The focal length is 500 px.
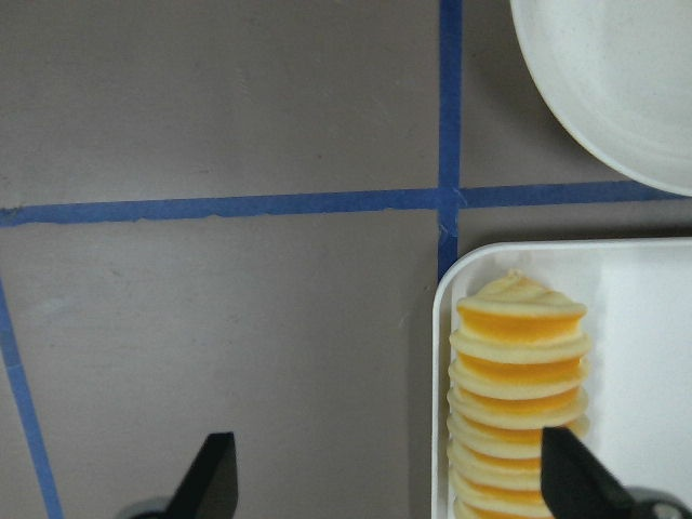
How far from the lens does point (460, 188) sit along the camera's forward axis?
241 mm

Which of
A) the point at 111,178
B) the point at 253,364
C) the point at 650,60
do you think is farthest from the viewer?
the point at 253,364

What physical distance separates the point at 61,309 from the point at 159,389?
0.068 metres

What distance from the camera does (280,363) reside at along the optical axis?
10.76 inches

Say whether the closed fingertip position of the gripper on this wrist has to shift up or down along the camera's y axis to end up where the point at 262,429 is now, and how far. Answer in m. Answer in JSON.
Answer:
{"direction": "down", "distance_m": 0.039}

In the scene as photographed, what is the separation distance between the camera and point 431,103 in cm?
23.0

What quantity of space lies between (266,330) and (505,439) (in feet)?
0.426

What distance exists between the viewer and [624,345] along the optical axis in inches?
10.29

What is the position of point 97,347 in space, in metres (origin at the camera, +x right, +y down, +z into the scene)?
(-0.137, 0.048, 0.274)

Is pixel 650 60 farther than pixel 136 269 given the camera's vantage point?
No

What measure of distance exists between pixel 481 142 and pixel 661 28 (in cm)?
8.6

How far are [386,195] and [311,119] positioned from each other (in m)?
0.050

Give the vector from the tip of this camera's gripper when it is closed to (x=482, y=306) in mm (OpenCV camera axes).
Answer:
(49, -37, 66)

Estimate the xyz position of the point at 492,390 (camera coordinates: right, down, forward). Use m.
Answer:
(0.065, 0.059, 0.228)

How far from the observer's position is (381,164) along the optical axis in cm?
23.9

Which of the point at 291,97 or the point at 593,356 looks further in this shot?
the point at 593,356

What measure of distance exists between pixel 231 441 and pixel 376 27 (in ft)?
0.586

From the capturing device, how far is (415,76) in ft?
0.743

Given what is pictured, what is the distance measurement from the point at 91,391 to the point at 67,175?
12.2cm

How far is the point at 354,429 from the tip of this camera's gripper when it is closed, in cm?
13.1

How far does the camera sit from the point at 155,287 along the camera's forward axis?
0.861ft

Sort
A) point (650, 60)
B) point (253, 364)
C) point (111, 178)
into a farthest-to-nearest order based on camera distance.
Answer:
point (253, 364) > point (111, 178) > point (650, 60)

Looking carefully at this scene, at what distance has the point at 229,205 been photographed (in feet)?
0.813

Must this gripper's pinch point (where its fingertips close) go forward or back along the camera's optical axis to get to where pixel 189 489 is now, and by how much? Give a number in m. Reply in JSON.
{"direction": "back", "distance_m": 0.045}

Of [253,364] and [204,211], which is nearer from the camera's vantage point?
[204,211]

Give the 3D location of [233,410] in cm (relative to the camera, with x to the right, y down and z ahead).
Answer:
(-6.5, 8.5, 28.3)

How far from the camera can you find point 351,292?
25.9 centimetres
